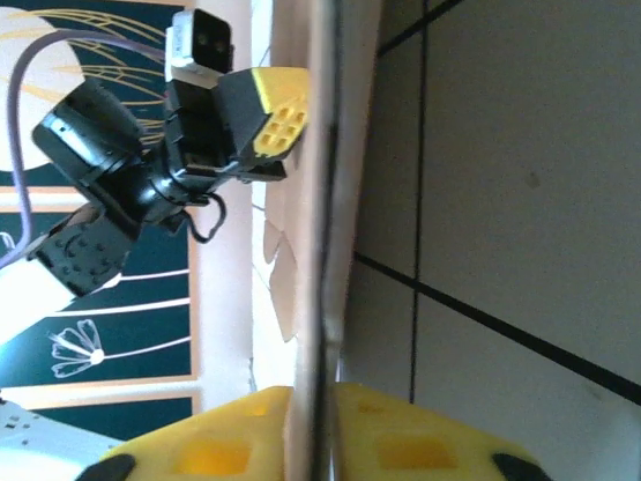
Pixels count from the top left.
Prompt: depth of the spot at (225, 461)
[mm] Answer in JSON.
Response: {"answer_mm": 69}

Prompt: depth of the spot at (434, 83)
[mm] Answer in JSON.
Response: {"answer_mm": 165}

Prompt: depth of the spot at (60, 128)
[mm] Answer in JSON.
Response: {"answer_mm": 334}

Prompt: depth of the spot at (431, 400)
[mm] Answer in JSON.
Response: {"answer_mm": 173}

Prompt: depth of the spot at (425, 414)
[mm] Answer in JSON.
Response: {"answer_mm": 75}

